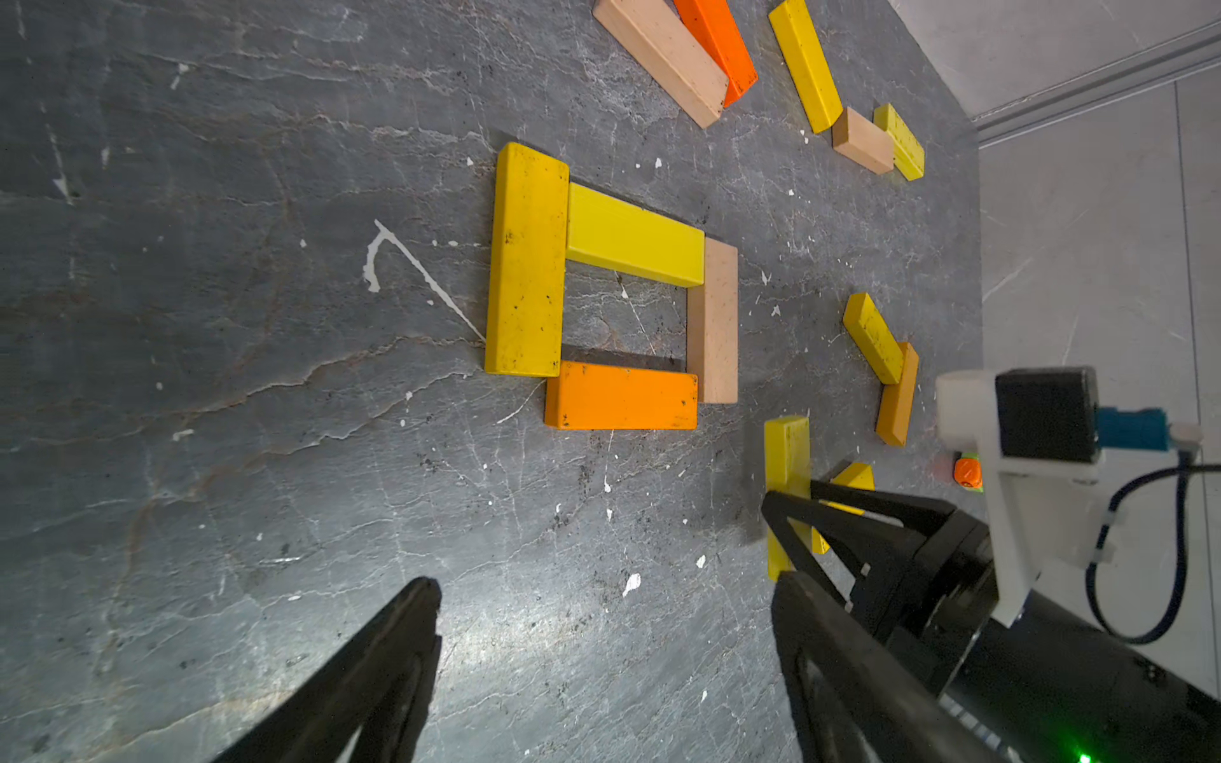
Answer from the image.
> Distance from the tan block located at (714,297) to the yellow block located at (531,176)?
11.9 cm
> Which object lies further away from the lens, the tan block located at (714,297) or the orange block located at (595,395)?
the tan block
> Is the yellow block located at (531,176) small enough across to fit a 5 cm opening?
yep
